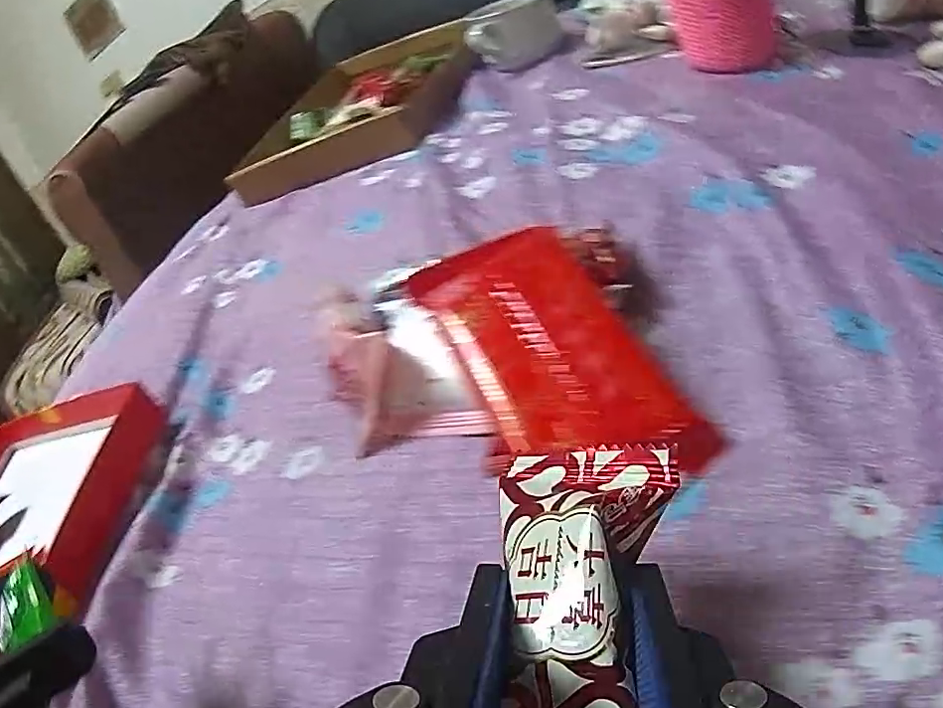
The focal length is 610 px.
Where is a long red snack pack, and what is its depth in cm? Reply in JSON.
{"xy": [554, 362], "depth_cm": 18.7}
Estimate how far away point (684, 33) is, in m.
0.368
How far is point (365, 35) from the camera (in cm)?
136.1
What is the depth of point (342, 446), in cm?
24.0
